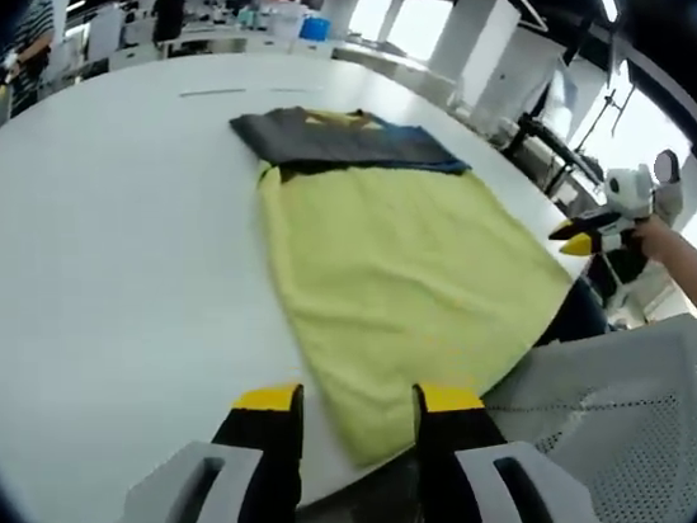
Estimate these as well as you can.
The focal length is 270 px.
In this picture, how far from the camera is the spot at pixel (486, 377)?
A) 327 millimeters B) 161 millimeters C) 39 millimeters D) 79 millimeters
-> B
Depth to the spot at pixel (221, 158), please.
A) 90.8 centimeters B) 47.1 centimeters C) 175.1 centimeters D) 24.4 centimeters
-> D
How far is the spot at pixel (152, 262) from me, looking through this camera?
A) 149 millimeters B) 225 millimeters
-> A
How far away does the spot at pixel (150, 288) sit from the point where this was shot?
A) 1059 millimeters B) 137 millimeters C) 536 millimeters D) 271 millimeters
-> B
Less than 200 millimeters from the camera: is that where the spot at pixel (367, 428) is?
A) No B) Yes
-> B
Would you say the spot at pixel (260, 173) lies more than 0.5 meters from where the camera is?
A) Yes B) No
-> B
